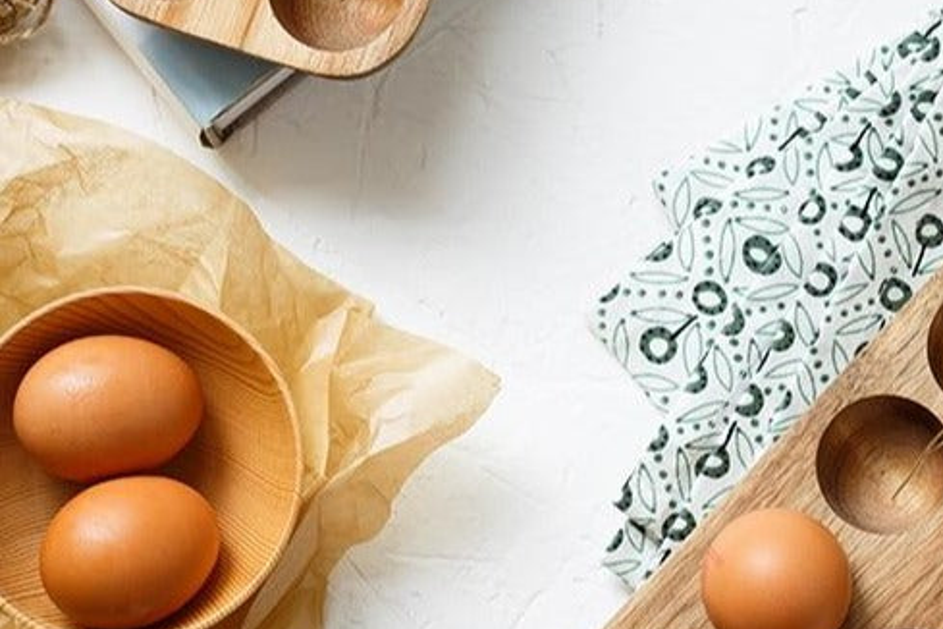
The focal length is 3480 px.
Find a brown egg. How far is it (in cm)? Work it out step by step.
Location: (107, 408)
Opposite edges: (14, 419), (201, 394)
Apparent span = sqrt((201 - 14)^2 + (419 - 394)^2) = 189 px
Real span: about 5.7 cm
Depth = focal length * real span / apparent span = 3480 * 5.7 / 189 = 105.0 cm
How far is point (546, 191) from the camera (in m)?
1.132
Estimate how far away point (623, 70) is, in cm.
113.9
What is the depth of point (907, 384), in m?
1.086
